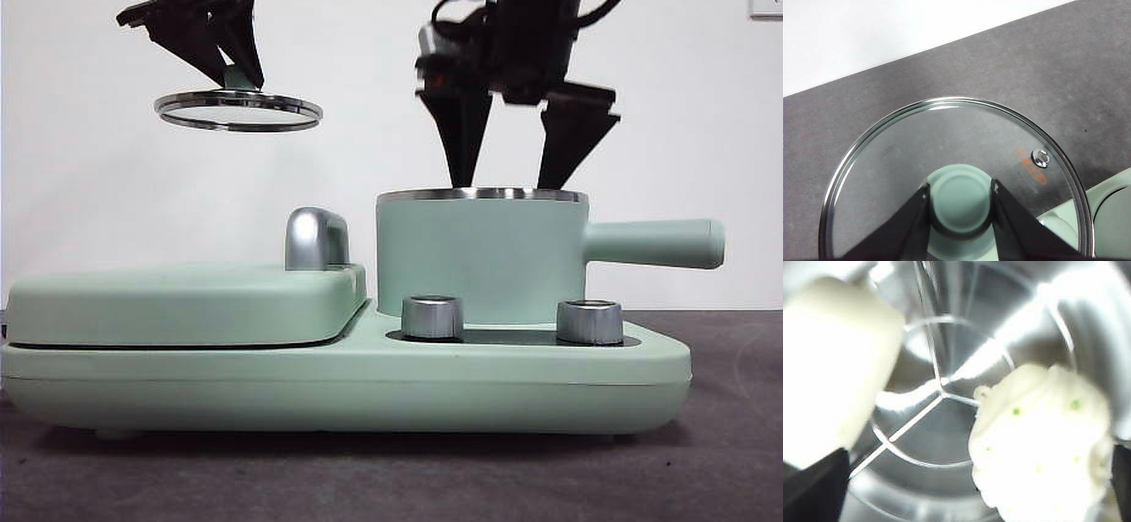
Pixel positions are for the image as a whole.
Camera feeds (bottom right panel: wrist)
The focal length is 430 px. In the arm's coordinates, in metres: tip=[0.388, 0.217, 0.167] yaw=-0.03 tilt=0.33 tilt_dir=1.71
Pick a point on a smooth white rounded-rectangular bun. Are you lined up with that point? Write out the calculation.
Smooth white rounded-rectangular bun: at (816, 372)
Going straight down, the gripper lands at: (986, 443)
Error right in the image ≈ -0.049 m
Error up in the image ≈ 0.025 m
Image right, in the arm's axes = (cos(yaw), sin(yaw)) = (cos(-0.03), sin(-0.03)) = (1.000, -0.030)
Image up, in the arm's axes = (-sin(yaw), cos(yaw)) = (0.030, 1.000)
Move = error right × image right + error up × image up = -0.049 × (1.000, -0.030) + 0.025 × (0.030, 1.000) = (-0.048, 0.026) m
New position = tip + move = (0.388, 0.217) + (-0.048, 0.026) = (0.340, 0.243) m
Length of the move = √((-0.048)² + 0.026²) = 0.055 m
Lined up (within 0.02 m)? 0.055 ≥ 0.02, so no
